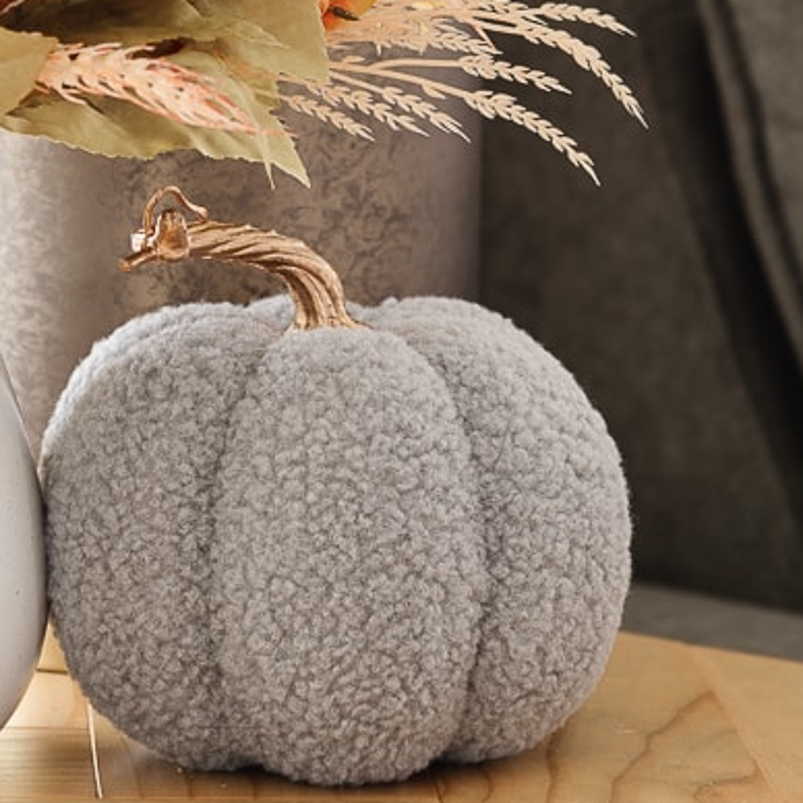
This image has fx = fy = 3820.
- How broad is the gray pumpkin at column 332, row 528?
A) 0.11 m B) 0.17 m C) 0.07 m
- B
- Find the distance between the gray pumpkin at column 332, row 528 and the camera.
A) 0.58 m B) 1.09 m
- B
